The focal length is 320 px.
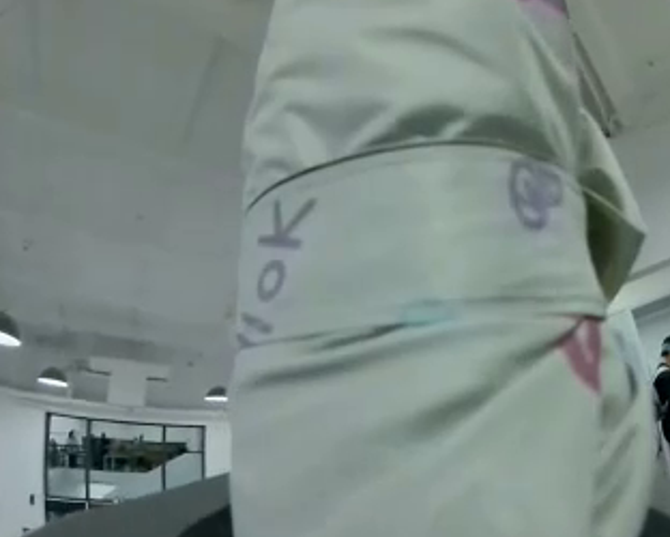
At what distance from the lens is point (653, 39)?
1418 millimetres

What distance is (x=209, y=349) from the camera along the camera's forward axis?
19.035ft

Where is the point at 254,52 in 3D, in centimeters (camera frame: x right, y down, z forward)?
(-62.9, -150.2, 214.5)

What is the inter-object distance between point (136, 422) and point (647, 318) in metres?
9.393

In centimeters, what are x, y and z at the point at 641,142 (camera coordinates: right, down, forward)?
(260.7, -122.3, 196.6)

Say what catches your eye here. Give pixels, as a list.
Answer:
- umbrella (432, 370)

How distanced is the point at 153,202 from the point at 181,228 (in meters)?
0.415

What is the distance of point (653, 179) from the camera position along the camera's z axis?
183.7 cm

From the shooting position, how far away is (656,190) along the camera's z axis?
181.3 cm

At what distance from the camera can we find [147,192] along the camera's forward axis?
10.301 feet

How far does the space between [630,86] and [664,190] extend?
3.079 feet

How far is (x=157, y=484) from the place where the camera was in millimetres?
5707

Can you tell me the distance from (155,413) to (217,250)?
4.664 meters

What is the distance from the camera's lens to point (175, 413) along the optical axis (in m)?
6.513

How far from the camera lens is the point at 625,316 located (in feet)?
10.446
